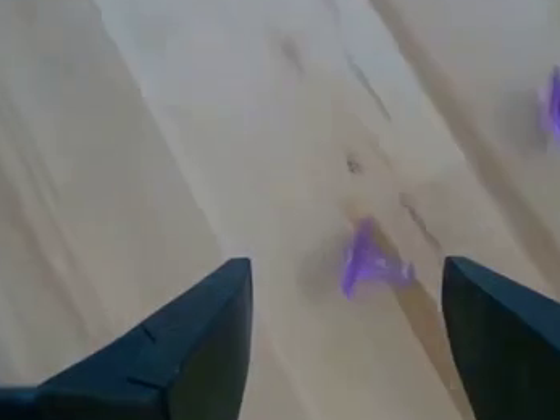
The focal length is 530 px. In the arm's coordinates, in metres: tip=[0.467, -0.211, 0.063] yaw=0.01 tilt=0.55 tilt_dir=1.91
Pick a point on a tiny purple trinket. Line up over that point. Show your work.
Tiny purple trinket: at (371, 267)
Going straight down, the gripper lands at: (377, 276)
Gap right in the picture ~ -0.001 m
Gap up in the picture ~ 0.002 m
Picture right, in the arm's axes = (cos(yaw), sin(yaw)) = (cos(0.01), sin(0.01)) = (1.000, 0.010)
Picture up, in the arm's axes = (-sin(yaw), cos(yaw)) = (-0.010, 1.000)
Move = gap right * picture right + gap up * picture up = -0.001 * (1.000, 0.010) + 0.002 * (-0.010, 1.000) = (-0.001, 0.002) m
Goal = tip + move = (0.467, -0.211) + (-0.001, 0.002) = (0.466, -0.209) m
Distance to move = sqrt((-0.001)**2 + 0.002**2) = 0.002 m
Lined up to begin with (within 0.02 m)? 0.002 < 0.02, so yes
